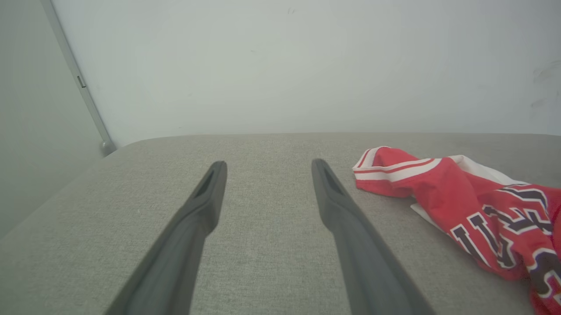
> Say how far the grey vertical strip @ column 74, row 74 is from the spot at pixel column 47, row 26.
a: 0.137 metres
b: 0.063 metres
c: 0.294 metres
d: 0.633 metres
a
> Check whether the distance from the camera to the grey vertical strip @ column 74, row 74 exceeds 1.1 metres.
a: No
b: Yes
a
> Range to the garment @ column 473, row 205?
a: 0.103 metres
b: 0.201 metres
b
